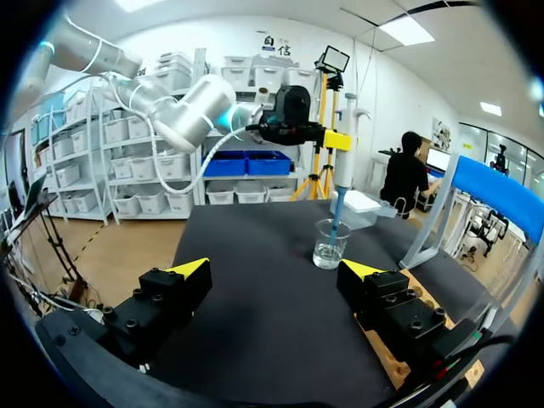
[request] Could you check which is nearer to the camera, the point at (407,87) or the point at (178,197)?
A: the point at (178,197) B: the point at (407,87)
[reply] A: the point at (178,197)
[request] For the point at (285,289) and the point at (282,178), which is farther from the camera?
A: the point at (285,289) B: the point at (282,178)
[reply] B: the point at (282,178)
[request] Give me the direct distance from the point at (257,275) to the point at (285,289).
A: 0.3 feet B: 0.2 feet
[reply] B: 0.2 feet
[request] Depth of the point at (212,83) from the viewer?
A: 0.2 feet B: 0.6 feet C: 0.3 feet D: 0.9 feet
[reply] D: 0.9 feet
[request] What's the depth of the point at (269,49) in this frame?
A: 14.9 feet B: 24.7 feet C: 5.4 feet D: 9.0 feet
[reply] C: 5.4 feet
[request] What's the distance to the point at (257,275) from the camera position?
A: 0.5 feet B: 2.0 feet C: 1.0 feet
[reply] C: 1.0 feet
[request] Distance of the point at (178,197) relative to the point at (269,49)?
A: 6.7 feet B: 3.8 feet
[reply] A: 6.7 feet
